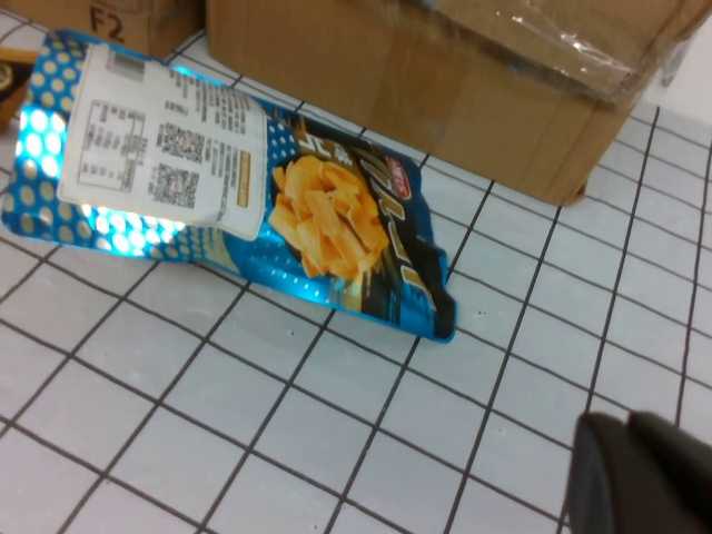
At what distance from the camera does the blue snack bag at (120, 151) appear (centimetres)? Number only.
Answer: 30.2
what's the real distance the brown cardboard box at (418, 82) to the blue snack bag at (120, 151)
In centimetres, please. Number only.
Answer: 20.2
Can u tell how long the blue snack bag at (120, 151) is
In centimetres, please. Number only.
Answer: 23.0
